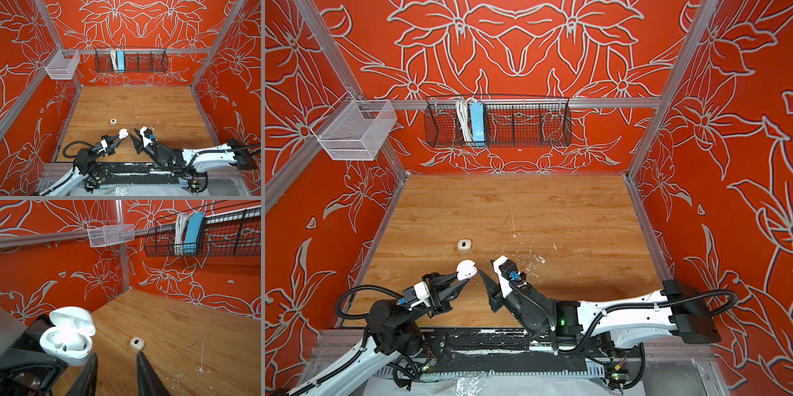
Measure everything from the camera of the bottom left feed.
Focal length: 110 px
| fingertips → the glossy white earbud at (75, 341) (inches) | 1.5 |
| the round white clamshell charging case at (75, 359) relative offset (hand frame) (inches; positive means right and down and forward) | (-1.4, +0.1, +0.0) |
